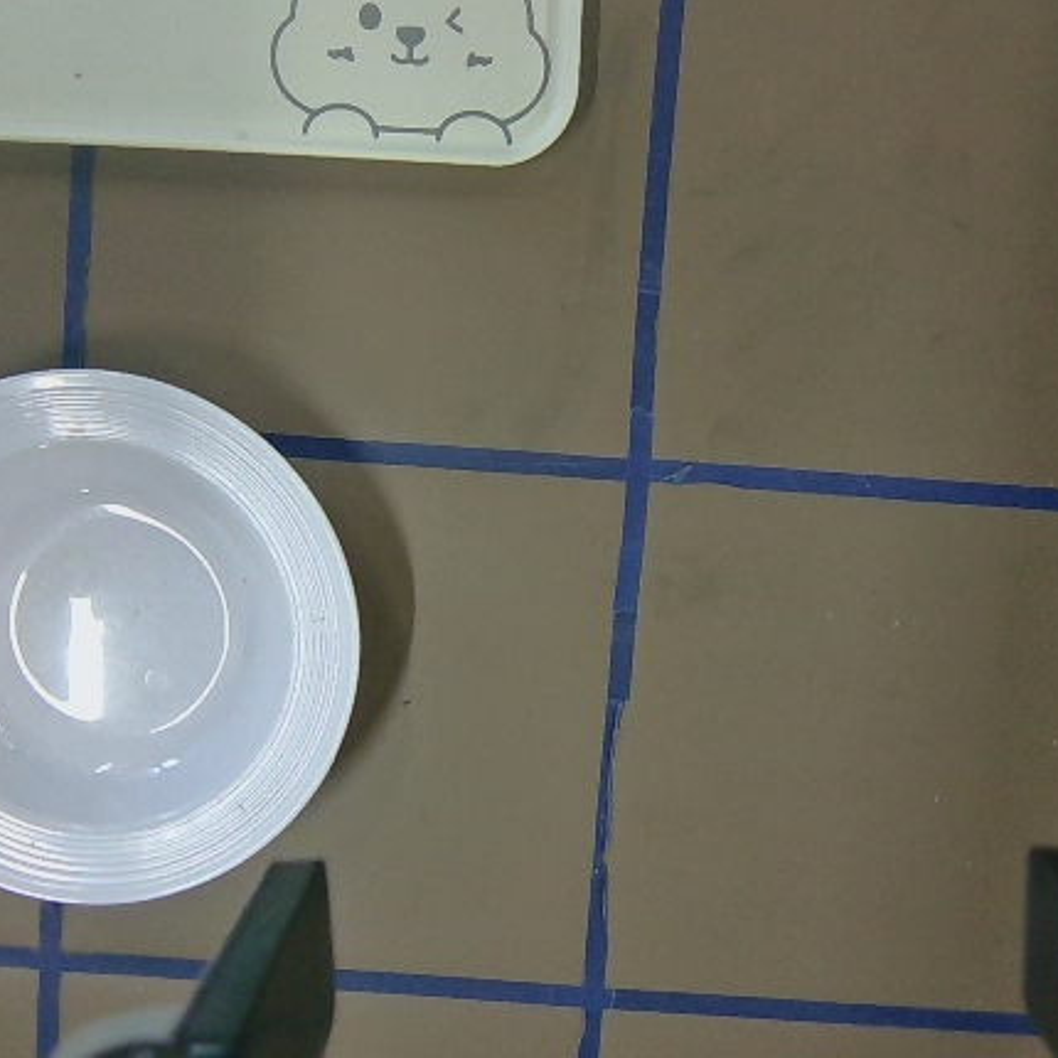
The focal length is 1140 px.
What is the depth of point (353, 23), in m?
0.477
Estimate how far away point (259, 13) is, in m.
0.476
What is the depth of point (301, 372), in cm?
49.1
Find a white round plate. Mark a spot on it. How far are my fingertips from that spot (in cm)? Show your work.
Where the fingertips would meet: pixel (672, 887), depth ≈ 16.0 cm
White round plate: pixel (84, 604), depth ≈ 49.4 cm
Ahead = object depth - fingertip depth = 49.4 - 16.0 = 33.4 cm
Right of the fingertips ≈ -23.3 cm
Down from the fingertips ≈ 0.3 cm
Total distance = √(ahead² + right² + down²) = √(33.4² + (-23.3)² + 0.3²) = 40.7 cm
